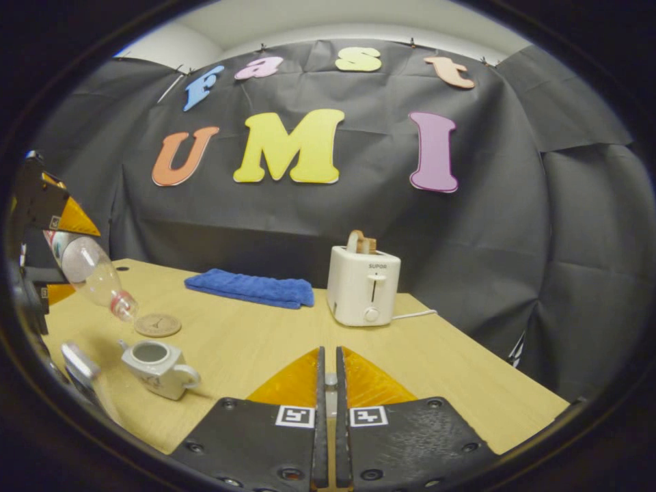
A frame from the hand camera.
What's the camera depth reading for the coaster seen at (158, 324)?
Approx. 30.4 centimetres
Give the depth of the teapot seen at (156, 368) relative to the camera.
Approx. 13.3 centimetres
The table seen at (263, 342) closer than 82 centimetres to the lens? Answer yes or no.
Yes
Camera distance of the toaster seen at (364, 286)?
Approx. 43.5 centimetres
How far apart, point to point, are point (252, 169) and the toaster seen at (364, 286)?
Approx. 57.6 centimetres
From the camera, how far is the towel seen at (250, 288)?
Approx. 60.3 centimetres
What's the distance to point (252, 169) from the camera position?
Approx. 70.5 centimetres
